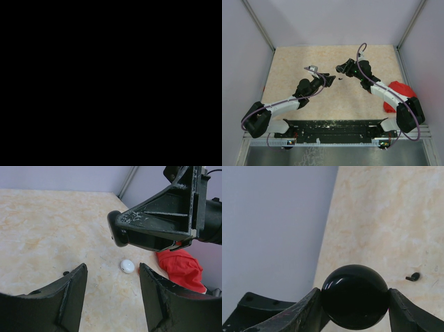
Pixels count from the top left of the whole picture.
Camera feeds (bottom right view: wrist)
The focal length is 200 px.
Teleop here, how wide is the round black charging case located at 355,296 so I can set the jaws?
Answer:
5 centimeters
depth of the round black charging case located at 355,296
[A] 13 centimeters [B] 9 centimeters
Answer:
[A] 13 centimeters
